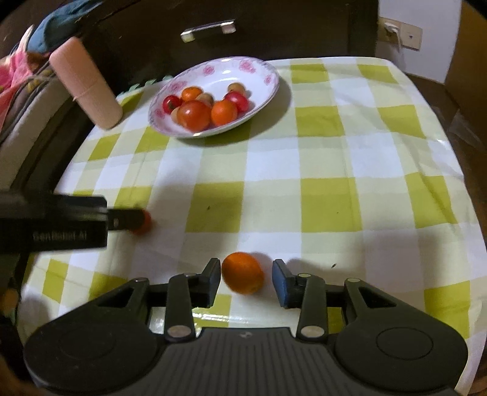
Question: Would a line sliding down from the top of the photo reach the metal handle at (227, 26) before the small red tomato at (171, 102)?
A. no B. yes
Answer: B

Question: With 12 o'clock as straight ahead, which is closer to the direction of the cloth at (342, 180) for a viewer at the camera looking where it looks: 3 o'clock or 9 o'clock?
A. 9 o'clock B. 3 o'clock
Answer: B

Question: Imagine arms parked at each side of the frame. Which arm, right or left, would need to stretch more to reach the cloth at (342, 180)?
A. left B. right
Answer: A

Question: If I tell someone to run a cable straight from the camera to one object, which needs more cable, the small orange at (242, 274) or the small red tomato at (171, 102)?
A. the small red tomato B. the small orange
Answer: A

